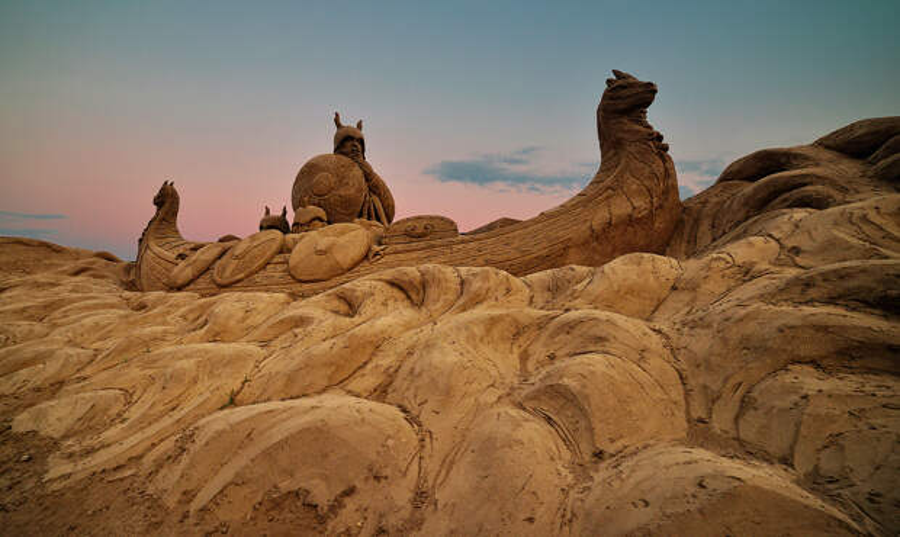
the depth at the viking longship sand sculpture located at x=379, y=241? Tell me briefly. About 4.55 metres.
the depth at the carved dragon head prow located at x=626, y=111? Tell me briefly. About 4.35 metres.
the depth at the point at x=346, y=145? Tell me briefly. About 5.83 metres.
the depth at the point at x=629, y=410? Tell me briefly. About 1.86 metres.
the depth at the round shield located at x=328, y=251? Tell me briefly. About 4.09 metres.
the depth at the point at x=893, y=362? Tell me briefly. About 1.73 metres.
